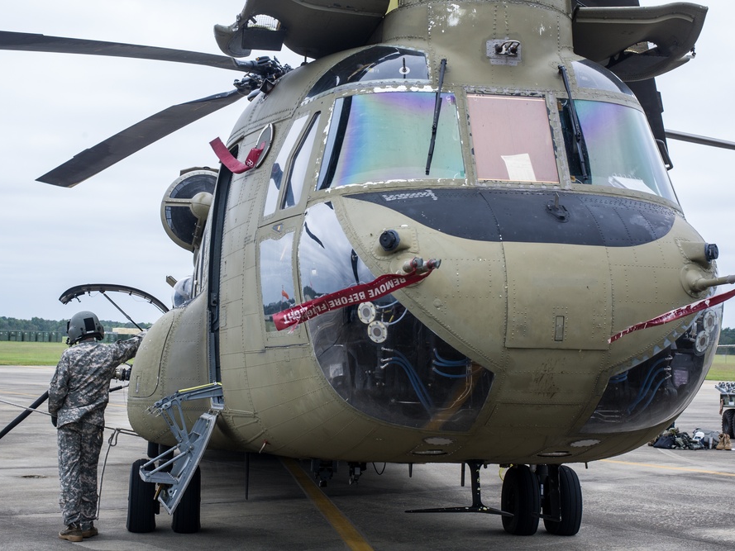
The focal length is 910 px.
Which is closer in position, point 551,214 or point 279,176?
point 551,214

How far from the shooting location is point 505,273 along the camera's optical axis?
484cm

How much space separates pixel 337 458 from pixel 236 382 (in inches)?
40.2

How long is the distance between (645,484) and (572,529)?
14.3 feet

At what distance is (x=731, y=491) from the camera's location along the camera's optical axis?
1082cm

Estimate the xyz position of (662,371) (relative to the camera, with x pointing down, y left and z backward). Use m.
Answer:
(0.55, -1.68, -5.18)

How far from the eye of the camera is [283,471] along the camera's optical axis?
11.9 meters

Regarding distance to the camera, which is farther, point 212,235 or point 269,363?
point 212,235

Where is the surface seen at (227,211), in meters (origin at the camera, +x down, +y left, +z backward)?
(-0.49, 1.08, -7.05)

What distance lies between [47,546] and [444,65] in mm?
4563

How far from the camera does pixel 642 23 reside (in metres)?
6.65

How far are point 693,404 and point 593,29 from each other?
26.7 metres

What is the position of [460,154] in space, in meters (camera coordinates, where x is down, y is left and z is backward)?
(-0.74, -0.57, -5.60)

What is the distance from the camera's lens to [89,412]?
286 inches

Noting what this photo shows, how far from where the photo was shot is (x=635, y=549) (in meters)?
7.15

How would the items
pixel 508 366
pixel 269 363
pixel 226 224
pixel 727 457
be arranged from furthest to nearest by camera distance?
1. pixel 727 457
2. pixel 226 224
3. pixel 269 363
4. pixel 508 366

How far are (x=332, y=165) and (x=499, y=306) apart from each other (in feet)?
4.99

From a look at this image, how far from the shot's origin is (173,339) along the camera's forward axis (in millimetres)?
7829

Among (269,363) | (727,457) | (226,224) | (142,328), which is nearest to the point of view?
(269,363)

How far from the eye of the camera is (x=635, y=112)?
248 inches

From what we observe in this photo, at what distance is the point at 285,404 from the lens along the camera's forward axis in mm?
5622

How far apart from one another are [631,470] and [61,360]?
865 centimetres
